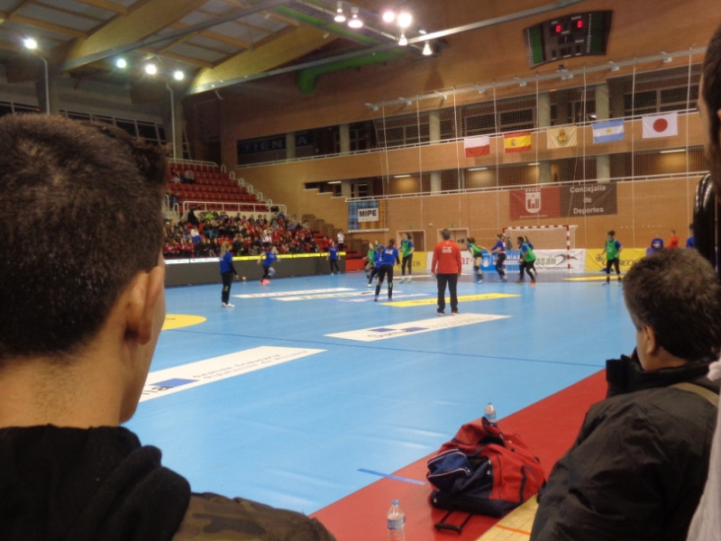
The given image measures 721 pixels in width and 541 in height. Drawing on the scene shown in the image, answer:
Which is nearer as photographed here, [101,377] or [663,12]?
[101,377]

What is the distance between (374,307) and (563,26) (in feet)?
56.8

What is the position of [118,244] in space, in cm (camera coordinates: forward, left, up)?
(89, 36, 4)

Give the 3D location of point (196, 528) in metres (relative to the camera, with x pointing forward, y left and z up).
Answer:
(0.75, 0.20, -0.32)

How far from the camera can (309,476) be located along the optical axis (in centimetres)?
421

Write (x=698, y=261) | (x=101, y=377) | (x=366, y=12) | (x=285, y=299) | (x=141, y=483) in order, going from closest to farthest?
1. (x=141, y=483)
2. (x=101, y=377)
3. (x=698, y=261)
4. (x=285, y=299)
5. (x=366, y=12)

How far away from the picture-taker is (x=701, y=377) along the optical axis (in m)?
1.98

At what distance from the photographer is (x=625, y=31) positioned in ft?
83.7

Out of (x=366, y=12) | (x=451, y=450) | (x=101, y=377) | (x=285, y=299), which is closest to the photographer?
(x=101, y=377)

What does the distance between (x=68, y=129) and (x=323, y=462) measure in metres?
3.94

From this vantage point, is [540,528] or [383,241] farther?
[383,241]

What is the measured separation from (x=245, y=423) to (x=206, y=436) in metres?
0.44

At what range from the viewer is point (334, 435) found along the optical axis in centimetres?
507

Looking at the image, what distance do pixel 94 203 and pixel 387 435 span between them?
4491 millimetres

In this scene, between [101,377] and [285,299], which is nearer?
[101,377]

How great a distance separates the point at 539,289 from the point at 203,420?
1449 centimetres

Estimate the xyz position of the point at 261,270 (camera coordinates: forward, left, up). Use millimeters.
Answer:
(27125, 4480, -20)

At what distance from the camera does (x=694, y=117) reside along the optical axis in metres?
24.2

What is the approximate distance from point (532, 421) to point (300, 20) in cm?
2343

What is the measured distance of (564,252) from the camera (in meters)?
26.8

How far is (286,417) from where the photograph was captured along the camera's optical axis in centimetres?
562

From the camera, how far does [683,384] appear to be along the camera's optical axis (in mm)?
1947

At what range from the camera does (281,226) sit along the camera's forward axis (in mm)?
32000
